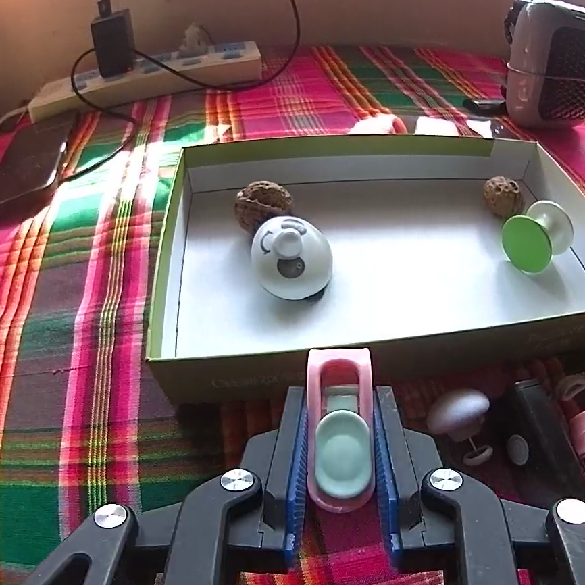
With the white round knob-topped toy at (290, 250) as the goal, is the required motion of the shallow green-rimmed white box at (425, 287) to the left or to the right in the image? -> left
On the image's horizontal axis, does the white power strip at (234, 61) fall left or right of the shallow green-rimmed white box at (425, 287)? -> left
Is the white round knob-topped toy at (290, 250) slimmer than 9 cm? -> Yes
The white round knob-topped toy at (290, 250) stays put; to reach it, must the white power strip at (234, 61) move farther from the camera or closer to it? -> closer
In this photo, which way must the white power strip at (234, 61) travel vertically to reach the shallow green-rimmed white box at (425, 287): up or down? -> down
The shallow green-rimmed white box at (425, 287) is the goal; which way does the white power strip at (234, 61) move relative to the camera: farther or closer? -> closer
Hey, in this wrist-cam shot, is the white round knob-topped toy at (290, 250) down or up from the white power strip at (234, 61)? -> down
